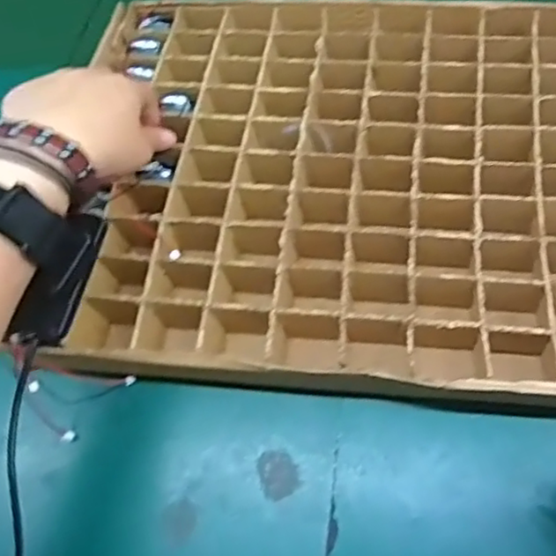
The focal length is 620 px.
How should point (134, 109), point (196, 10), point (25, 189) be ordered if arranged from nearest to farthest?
1. point (25, 189)
2. point (134, 109)
3. point (196, 10)

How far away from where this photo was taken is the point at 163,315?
0.418 metres

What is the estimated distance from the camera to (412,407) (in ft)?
1.238

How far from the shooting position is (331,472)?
0.369m

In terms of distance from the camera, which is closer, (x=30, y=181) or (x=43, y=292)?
(x=30, y=181)

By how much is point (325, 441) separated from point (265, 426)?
0.122 feet

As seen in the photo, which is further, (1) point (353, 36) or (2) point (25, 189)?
(1) point (353, 36)

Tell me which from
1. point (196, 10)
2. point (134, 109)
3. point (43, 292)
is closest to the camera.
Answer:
point (43, 292)

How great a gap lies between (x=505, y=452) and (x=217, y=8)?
15.16 inches

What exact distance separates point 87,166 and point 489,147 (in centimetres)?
25.1

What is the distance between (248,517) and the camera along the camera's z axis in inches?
14.62

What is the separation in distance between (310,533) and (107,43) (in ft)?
1.225

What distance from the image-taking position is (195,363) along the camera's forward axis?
14.41 inches

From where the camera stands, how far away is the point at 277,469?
0.377 meters

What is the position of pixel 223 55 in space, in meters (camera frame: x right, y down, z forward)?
(-0.040, -0.167, 0.455)

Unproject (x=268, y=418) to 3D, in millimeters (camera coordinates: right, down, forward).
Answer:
(-3, 82, 389)

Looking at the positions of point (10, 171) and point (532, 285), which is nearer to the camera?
point (10, 171)

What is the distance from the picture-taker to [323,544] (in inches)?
14.09

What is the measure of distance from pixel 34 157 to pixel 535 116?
30.0cm

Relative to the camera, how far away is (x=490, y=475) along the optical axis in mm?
360

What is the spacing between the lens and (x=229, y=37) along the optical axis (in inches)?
18.67

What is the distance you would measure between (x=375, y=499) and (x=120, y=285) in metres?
0.215

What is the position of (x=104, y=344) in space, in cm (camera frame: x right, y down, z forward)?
(-10.8, 4.0, 42.5)
